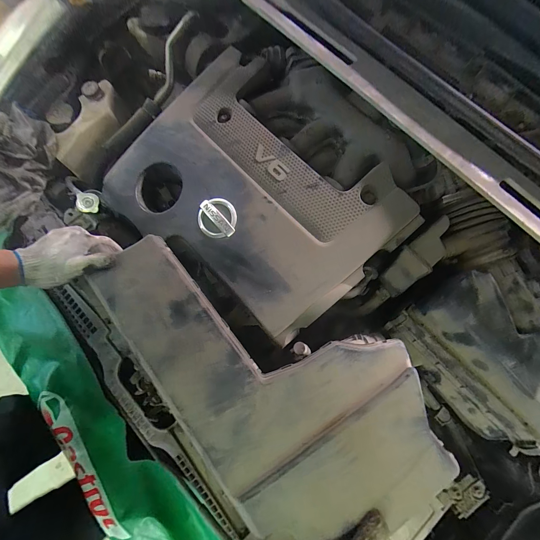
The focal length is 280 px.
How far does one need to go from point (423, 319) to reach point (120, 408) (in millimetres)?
564

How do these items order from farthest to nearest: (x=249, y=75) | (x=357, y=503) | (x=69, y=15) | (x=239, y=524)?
(x=69, y=15) > (x=249, y=75) > (x=239, y=524) > (x=357, y=503)

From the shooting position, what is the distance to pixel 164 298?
417mm

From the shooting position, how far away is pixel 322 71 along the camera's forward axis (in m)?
0.51

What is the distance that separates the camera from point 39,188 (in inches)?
24.66

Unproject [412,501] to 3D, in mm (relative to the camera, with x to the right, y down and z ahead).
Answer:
(187, 303, 361)

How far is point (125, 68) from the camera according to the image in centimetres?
71.6

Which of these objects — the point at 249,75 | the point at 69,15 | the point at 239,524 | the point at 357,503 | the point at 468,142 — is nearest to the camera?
the point at 357,503

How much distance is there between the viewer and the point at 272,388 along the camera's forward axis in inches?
15.22

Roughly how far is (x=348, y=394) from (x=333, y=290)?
15.5cm

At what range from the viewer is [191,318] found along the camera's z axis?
40.9 cm

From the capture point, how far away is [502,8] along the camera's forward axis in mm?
364

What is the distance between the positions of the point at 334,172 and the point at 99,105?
53.9 cm

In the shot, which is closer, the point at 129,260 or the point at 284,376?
the point at 284,376

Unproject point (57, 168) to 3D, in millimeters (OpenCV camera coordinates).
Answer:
(-494, -237, 640)

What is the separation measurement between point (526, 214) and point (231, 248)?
1.441 feet

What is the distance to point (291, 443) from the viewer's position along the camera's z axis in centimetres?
37.4

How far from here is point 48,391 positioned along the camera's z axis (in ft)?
2.13

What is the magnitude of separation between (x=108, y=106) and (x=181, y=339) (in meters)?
0.58

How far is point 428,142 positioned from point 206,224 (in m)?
0.38

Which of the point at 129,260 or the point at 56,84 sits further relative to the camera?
the point at 56,84

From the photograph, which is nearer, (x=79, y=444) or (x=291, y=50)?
(x=291, y=50)

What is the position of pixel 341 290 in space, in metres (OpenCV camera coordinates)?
(0.118, 0.034, 0.455)
